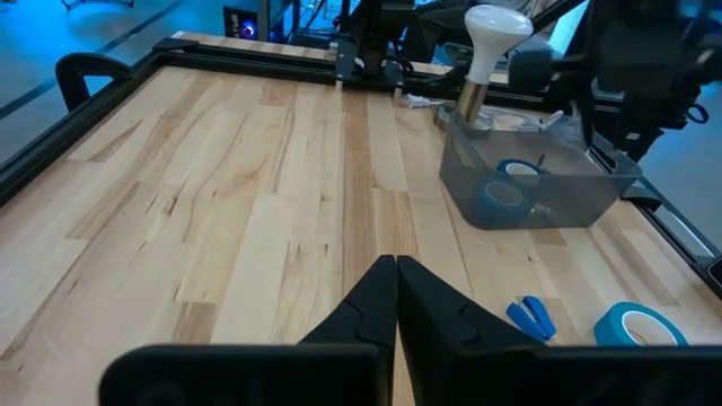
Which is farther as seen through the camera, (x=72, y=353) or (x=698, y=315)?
(x=698, y=315)

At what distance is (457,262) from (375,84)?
0.400m

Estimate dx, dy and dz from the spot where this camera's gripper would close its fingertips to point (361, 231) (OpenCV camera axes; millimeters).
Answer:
(-12, 7, 275)

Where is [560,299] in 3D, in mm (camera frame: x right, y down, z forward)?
(190, 90, 350)

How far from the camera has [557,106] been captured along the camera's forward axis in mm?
689

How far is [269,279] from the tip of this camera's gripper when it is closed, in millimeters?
237

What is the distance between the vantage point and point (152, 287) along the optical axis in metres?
0.300

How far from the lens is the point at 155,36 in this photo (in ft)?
9.908

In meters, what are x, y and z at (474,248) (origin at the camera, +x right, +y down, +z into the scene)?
(0.118, 0.045, 0.388)

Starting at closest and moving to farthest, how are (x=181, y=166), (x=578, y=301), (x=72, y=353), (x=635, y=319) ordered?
(x=72, y=353) → (x=635, y=319) → (x=578, y=301) → (x=181, y=166)

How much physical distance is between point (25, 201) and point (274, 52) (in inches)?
20.19

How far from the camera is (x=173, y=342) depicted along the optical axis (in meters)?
0.267

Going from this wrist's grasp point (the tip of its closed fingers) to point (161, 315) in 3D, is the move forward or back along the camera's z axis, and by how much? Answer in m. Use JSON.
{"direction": "forward", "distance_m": 0.173}

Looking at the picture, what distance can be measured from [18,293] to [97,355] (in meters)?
0.092

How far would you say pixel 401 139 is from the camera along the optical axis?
54.7 cm

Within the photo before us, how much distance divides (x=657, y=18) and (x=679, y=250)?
0.287 m

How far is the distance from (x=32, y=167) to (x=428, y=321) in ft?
1.555

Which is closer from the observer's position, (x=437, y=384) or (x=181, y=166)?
(x=437, y=384)

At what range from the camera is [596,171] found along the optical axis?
0.470m

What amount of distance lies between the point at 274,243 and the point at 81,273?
15.9cm

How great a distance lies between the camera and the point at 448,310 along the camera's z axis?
0.231ft

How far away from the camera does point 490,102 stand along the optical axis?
2.293 ft

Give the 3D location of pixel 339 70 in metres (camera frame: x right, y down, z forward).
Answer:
(-0.043, -0.243, 0.650)

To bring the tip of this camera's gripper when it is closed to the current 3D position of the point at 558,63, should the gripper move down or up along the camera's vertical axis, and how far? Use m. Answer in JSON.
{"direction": "up", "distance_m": 0.158}

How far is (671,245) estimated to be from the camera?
1.445 ft

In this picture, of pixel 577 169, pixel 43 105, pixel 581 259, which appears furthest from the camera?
pixel 43 105

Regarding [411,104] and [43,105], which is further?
[43,105]
